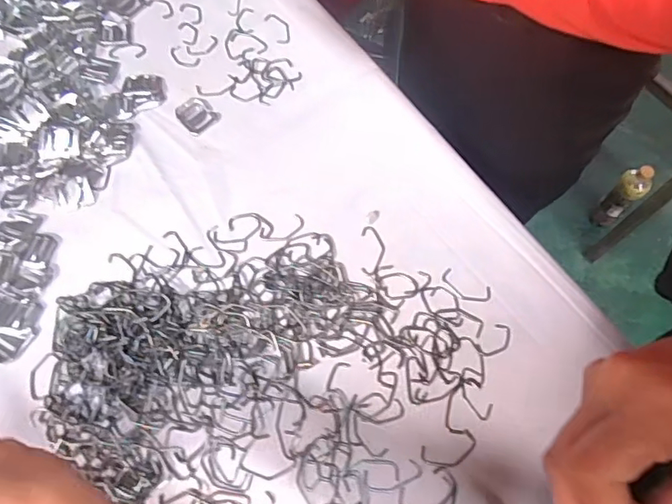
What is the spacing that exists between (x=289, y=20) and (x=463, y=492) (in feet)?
1.52

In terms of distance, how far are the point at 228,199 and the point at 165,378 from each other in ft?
0.52

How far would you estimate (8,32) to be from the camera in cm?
52.4

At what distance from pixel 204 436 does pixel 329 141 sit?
0.908 feet

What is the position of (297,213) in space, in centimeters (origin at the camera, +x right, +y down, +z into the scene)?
(-3.3, -3.4, 45.3)

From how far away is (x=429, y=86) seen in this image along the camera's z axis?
0.55 meters

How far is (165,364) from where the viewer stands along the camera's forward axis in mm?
392

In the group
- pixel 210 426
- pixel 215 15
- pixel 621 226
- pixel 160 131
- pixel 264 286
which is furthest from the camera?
pixel 621 226

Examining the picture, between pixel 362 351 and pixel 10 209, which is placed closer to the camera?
pixel 362 351

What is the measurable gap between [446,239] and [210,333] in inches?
8.23

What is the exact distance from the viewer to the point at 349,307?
41.7 centimetres

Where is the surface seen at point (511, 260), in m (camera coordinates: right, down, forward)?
(0.147, 0.007, 0.437)

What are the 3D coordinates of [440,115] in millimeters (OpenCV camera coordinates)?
(110, -145, 552)

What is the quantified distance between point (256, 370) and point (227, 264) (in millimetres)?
92

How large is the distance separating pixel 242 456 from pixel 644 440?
0.27 m

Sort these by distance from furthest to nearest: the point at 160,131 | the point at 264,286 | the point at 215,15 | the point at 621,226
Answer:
the point at 621,226, the point at 215,15, the point at 160,131, the point at 264,286

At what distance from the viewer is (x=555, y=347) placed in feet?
1.33

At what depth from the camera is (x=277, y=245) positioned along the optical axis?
17.34 inches

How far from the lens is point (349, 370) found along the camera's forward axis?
399mm

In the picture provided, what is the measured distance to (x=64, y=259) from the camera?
0.43 meters

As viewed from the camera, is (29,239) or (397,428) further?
(29,239)

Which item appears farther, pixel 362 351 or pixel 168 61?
pixel 168 61

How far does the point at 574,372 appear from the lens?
39.5cm
